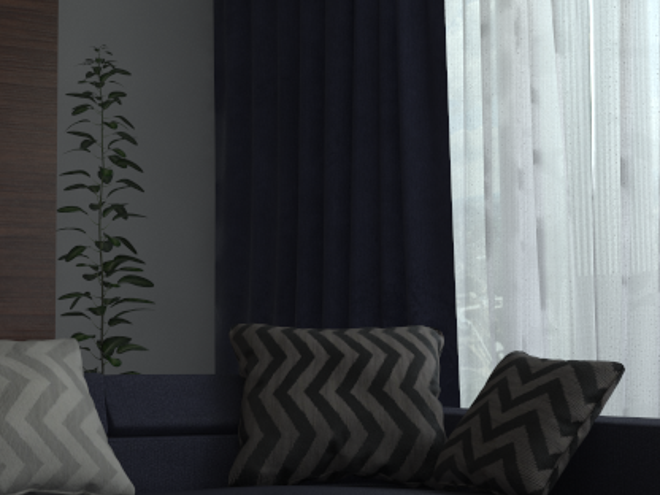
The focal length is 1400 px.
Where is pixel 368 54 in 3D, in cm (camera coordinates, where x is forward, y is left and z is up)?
(515, -14, 70)

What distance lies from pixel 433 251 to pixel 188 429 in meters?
1.43

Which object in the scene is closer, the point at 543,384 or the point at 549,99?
the point at 543,384

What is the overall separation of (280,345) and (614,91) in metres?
1.30

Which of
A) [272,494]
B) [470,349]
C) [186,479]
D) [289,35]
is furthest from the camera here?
[289,35]

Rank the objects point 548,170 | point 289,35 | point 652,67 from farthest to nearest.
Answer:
point 289,35, point 548,170, point 652,67

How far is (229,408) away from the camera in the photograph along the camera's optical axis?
3.78 m

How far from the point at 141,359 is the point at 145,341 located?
2.9 inches

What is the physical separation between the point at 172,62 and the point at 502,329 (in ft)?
7.11

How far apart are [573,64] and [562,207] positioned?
0.44 m

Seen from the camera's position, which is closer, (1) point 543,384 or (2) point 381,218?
(1) point 543,384

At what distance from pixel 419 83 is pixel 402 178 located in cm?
34

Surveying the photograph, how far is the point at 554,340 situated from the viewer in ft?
14.3

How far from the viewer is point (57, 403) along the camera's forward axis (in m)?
3.25

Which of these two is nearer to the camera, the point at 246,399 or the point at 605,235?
the point at 246,399

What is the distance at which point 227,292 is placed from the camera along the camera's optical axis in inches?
234

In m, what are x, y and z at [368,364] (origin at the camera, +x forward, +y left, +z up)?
(3.72, -0.10, -0.31)

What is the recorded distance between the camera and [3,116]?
176 inches

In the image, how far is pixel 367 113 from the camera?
5.14 metres

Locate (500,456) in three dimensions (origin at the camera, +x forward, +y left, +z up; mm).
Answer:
(3286, -389, -480)

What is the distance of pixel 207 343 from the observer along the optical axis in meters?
6.02

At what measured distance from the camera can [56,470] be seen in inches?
124

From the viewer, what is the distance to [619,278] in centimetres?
422
